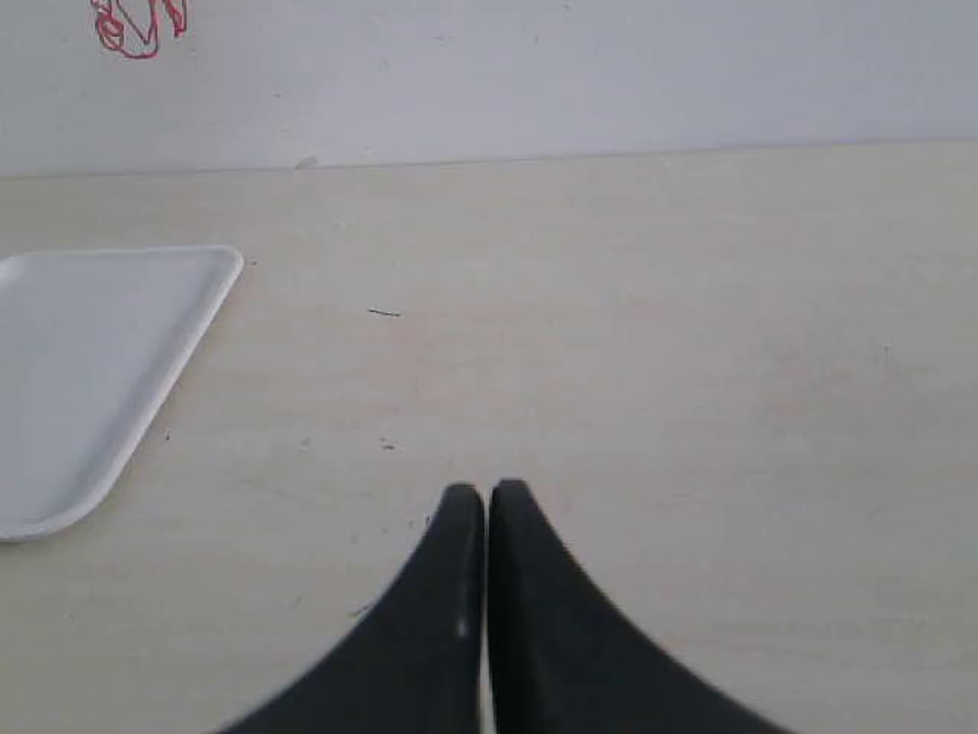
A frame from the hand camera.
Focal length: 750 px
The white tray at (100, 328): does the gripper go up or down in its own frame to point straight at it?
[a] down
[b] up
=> a
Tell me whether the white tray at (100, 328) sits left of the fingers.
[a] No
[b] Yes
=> b
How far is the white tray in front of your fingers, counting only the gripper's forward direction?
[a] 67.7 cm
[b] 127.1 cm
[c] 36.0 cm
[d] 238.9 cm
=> c
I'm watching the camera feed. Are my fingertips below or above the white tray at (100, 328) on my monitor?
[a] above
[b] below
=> b
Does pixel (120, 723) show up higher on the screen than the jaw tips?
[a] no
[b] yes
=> a
